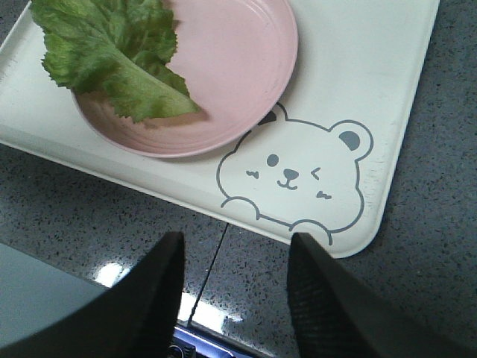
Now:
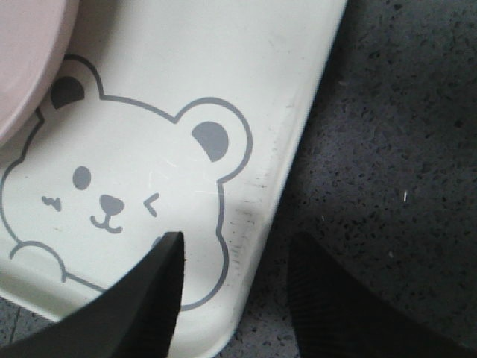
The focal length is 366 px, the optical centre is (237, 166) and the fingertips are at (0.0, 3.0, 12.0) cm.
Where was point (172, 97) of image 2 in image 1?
[327, 119]
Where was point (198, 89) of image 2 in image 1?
[342, 115]
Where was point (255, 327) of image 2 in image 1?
[380, 242]
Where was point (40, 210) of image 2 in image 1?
[244, 178]
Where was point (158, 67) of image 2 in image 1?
[319, 106]
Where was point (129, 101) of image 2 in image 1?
[302, 122]
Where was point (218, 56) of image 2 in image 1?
[352, 101]
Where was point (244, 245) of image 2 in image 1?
[373, 193]
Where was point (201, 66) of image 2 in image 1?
[343, 105]
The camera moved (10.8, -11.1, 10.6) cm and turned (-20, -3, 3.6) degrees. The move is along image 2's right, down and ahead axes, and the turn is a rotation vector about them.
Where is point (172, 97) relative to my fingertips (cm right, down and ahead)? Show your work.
Match in image 1: (327, 119)
Lens distortion: small
Corrected for the turn = (327, 119) rotated by (20, 3, -3.6) degrees = (352, -32)
Parallax in x = 352 − 172 = 180 px
Pixels from centre = 352 − 237 = 115 px
Depth = (focal length × move right − pixels from centre × move ahead) ÷ parallax = (366 × 10.8 − 115 × 10.6) ÷ 180 = (3952.8 − 1219) ÷ 180 = 2733.8 ÷ 180 = 15.2 cm
Right of the camera = (x − centre x) × depth ÷ focal length = (172 − 237) × 15.2 ÷ 366 = -2.7 cm
Down from the camera = (y − centre y) × depth ÷ focal length = (97 − 166) × 15.2 ÷ 366 = -2.9 cm
From the fingertips = (right, down, depth) − fingertips = (-2.7, -2.9, 15.2) − (0.0, 3.0, 12.0) = (-2.7, -5.9, 3.2) cm
If I closed now, would that point be between the fingertips? no
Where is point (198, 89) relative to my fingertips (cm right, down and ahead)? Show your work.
Match in image 1: (342, 115)
Lens distortion: small
Corrected for the turn = (342, 115) rotated by (20, 3, -3.6) degrees = (370, -39)
Parallax in x = 370 − 198 = 172 px
Pixels from centre = 370 − 237 = 133 px
Depth = (focal length × move right − pixels from centre × move ahead) ÷ parallax = (366 × 10.8 − 133 × 10.6) ÷ 172 = (3952.8 − 1409.8) ÷ 172 = 2543 ÷ 172 = 14.8 cm
Right of the camera = (x − centre x) × depth ÷ focal length = (198 − 237) × 14.8 ÷ 366 = -1.6 cm
Down from the camera = (y − centre y) × depth ÷ focal length = (89 − 166) × 14.8 ÷ 366 = -3.1 cm
From the fingertips = (right, down, depth) − fingertips = (-1.6, -3.1, 14.8) − (0.0, 3.0, 12.0) = (-1.6, -6.1, 2.8) cm
If I closed now, would that point be between the fingertips? no
